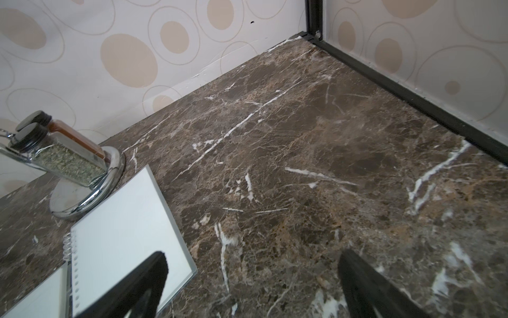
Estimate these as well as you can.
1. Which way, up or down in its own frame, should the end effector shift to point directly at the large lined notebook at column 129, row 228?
down
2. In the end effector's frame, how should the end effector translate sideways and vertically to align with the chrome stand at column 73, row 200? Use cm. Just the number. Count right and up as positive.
[-32.1, -11.5]
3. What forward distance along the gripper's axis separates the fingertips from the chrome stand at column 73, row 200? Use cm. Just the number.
18.5
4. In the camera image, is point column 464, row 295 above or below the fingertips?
below
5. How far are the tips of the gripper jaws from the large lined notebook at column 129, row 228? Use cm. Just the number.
25.0
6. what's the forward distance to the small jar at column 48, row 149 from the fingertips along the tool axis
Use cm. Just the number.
16.7
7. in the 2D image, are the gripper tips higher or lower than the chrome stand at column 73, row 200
lower
